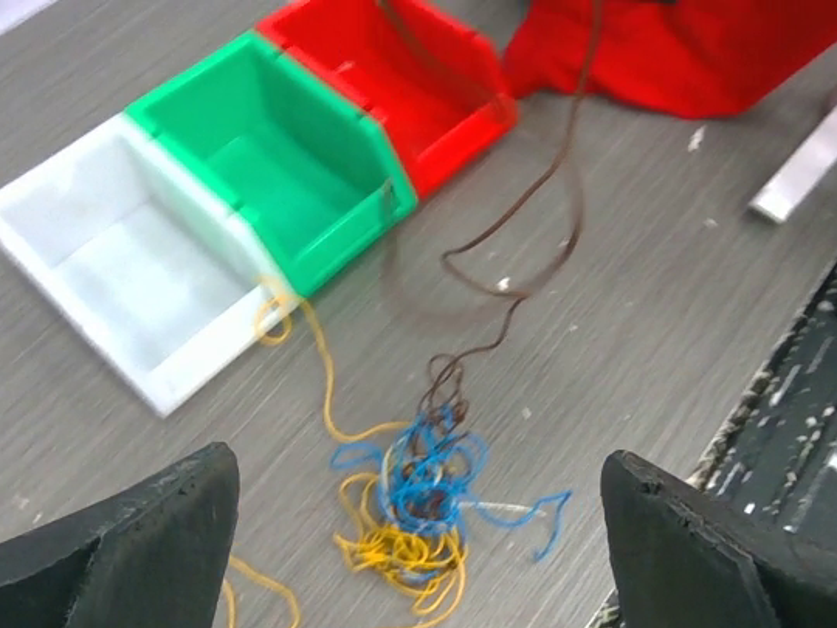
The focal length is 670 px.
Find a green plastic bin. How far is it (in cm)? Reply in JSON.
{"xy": [293, 155], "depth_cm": 55.6}
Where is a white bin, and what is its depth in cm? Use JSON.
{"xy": [124, 239], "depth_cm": 51.7}
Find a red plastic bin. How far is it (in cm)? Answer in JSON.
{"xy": [397, 55], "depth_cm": 58.5}
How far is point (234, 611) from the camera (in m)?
0.415
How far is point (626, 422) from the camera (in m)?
0.475
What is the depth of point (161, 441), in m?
0.456
